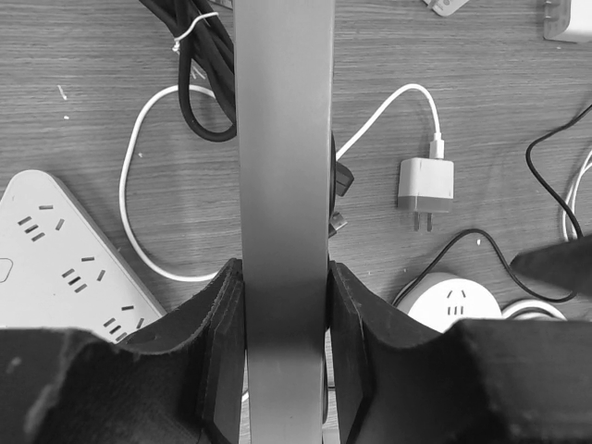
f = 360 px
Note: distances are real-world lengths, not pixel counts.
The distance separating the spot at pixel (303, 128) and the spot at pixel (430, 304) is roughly 24.4 cm.
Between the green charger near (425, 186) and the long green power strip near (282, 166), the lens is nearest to the long green power strip.
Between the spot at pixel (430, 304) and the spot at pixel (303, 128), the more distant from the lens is the spot at pixel (430, 304).
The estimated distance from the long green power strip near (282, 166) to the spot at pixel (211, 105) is 19.7 cm.
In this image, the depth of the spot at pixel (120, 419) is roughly 4.3 cm.
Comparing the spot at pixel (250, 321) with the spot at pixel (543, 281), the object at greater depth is the spot at pixel (543, 281).
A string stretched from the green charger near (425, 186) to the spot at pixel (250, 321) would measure 22.0 cm.
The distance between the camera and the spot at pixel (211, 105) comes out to 28.0 cm.
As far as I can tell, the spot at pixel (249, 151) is 10.7 cm from the camera.
